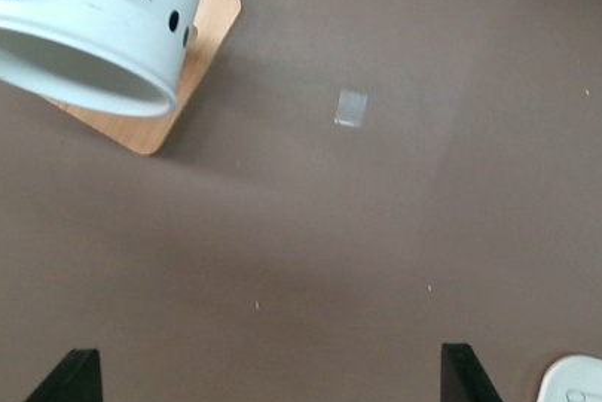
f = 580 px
[request] When the gripper slides sideways to push the cup, which side of the gripper trails, right or left, from the camera's view?
[reply] right
[request] Assuming grippers parked at each side edge of the image and the closer one picks things up, will the left gripper pick up the cup?
[reply] yes
